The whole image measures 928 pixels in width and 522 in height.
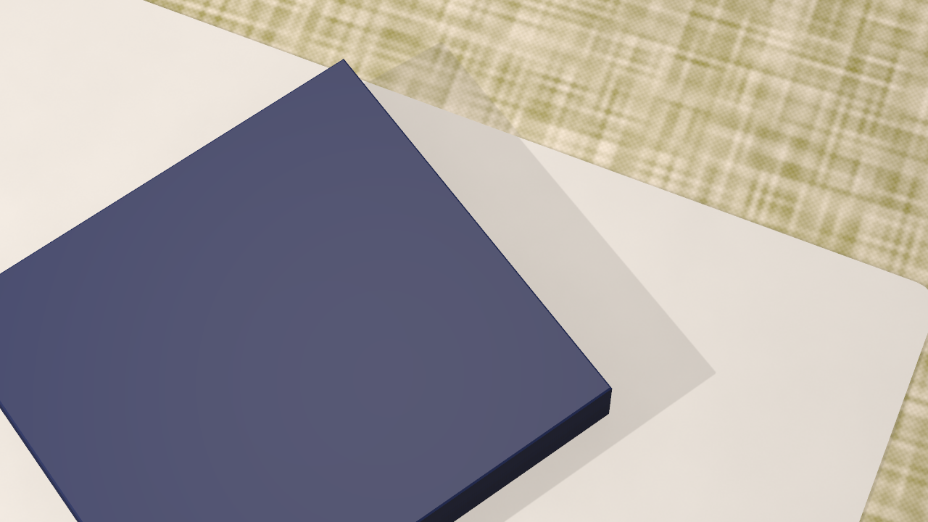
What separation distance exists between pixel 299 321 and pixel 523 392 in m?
0.102

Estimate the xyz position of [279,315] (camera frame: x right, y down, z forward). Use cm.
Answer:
(-8.0, 2.4, 95.3)

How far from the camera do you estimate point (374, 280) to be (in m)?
0.959

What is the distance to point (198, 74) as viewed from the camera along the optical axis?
1041mm

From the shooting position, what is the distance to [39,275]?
963mm

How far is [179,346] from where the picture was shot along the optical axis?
37.30 inches

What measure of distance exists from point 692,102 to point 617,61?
41 millimetres

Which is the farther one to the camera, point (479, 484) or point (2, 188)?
point (2, 188)

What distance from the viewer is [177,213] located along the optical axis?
0.975 metres

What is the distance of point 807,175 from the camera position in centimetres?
101.5

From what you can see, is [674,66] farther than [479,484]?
Yes

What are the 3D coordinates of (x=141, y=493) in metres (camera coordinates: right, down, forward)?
(-0.135, 0.097, 0.919)

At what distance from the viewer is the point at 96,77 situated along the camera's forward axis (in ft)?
3.416

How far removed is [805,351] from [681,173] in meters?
0.104

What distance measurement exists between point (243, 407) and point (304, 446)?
32mm

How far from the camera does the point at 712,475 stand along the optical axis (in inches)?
37.50

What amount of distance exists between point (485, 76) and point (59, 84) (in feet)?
0.663

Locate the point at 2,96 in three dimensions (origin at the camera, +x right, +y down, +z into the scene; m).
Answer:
(-0.218, -0.078, 1.038)

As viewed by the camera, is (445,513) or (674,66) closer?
(445,513)

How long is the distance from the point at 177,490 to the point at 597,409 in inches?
7.20

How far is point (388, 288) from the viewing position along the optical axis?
958 millimetres
